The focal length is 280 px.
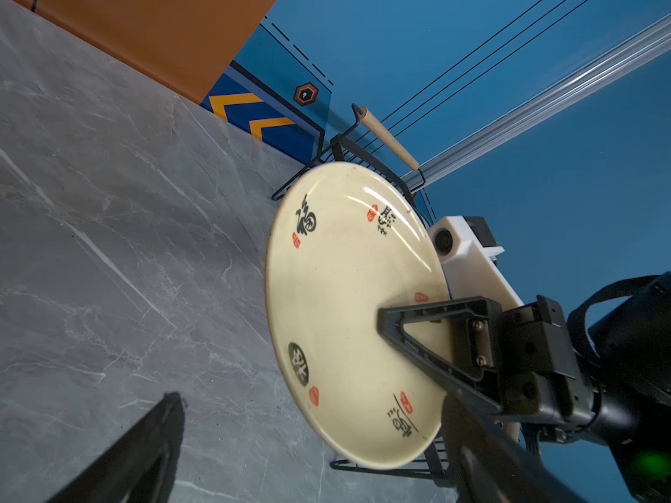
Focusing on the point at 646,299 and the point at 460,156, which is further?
the point at 460,156

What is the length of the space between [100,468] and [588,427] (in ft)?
0.833

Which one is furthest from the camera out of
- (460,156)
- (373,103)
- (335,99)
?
(460,156)

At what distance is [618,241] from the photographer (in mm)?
615

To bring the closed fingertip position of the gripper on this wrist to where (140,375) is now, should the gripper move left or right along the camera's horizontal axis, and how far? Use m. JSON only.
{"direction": "left", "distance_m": 0.168}

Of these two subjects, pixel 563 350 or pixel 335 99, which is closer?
pixel 563 350

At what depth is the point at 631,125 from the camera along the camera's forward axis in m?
0.619

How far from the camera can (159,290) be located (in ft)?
0.928

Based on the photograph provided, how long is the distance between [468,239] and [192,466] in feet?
1.007

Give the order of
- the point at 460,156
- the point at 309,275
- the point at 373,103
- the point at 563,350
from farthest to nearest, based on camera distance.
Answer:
the point at 460,156, the point at 373,103, the point at 563,350, the point at 309,275

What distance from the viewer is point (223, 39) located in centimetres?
38.2

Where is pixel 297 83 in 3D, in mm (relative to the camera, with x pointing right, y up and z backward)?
(-67, 272, -479)

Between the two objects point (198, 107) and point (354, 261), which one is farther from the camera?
point (198, 107)

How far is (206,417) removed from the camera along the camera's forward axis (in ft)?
0.908

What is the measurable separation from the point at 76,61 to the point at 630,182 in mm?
941

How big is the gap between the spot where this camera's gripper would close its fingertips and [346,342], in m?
0.063

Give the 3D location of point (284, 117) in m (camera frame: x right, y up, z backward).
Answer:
(-0.101, 0.242, -0.533)

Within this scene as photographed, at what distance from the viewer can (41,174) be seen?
9.19 inches

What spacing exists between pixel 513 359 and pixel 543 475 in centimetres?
13.5

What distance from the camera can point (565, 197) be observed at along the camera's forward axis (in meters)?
0.669

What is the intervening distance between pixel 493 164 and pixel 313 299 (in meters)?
0.776

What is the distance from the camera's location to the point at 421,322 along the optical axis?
0.646 ft

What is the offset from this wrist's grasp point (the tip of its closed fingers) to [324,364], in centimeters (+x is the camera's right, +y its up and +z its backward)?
(0.2, -0.2, -4.4)

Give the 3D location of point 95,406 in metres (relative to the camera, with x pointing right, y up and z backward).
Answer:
(-0.191, -0.115, -0.212)

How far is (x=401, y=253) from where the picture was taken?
0.204 metres

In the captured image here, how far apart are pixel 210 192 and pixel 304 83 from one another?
250mm

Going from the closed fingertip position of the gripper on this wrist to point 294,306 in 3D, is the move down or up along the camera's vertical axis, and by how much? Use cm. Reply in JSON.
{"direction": "up", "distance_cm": 2.6}
